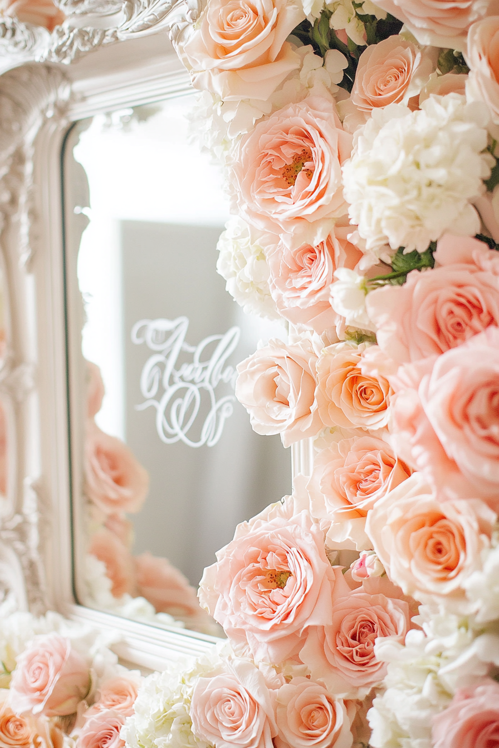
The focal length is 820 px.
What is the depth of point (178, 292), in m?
0.821
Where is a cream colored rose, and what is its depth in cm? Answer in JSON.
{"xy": [350, 389], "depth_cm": 60.9}
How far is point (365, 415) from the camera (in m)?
0.602
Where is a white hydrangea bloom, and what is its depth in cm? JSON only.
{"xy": [418, 173], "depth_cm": 51.8}
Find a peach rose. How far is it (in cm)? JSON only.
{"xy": [270, 586], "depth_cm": 63.8}
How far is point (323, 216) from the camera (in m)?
0.600
